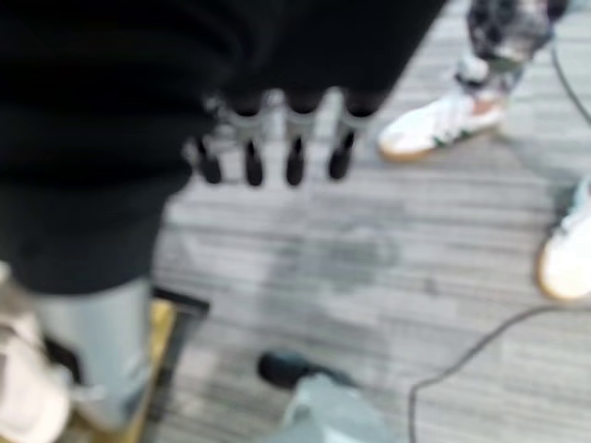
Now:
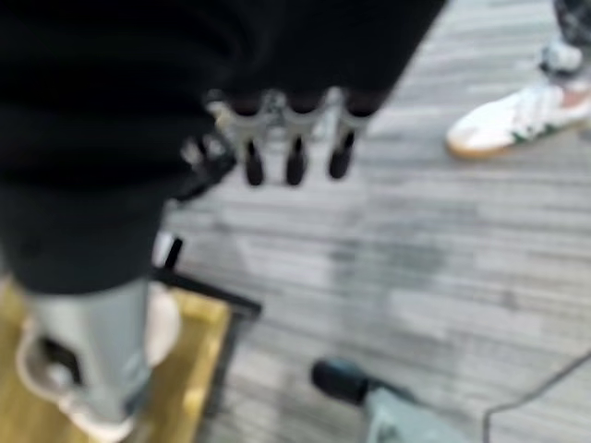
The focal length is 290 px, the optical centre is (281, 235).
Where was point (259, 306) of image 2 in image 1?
[208, 305]
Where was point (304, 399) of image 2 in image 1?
[250, 391]
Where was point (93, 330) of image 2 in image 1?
moved
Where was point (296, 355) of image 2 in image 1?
[243, 350]
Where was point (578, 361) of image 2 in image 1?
[488, 337]
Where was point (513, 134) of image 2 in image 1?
[434, 139]
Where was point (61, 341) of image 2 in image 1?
on the gripper
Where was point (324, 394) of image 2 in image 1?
[270, 385]
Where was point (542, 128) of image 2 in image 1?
[458, 134]
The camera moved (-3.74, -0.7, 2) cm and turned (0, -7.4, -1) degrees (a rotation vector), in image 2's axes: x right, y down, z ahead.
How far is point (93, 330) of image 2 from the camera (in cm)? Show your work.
In image 1: it moved, so can't triangulate
Estimated depth: about 12.0 cm
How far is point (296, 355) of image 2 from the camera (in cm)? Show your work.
In image 1: (243, 350)
Lens distortion: small
Without the rotation = (243, 350) rotated by (0, 7.4, 1) degrees = (279, 349)
Disparity in x = 279 - 296 = -17 px
Pixels from centre = 279 - 281 = -2 px
Depth = (focal length * move right - pixels from centre * move ahead) / disparity = (290 * (-3.74) - (-2) * 2) / (-17) = (-1084.6 - (-4)) / (-17) = -1080.6 / (-17) = 63.6 cm
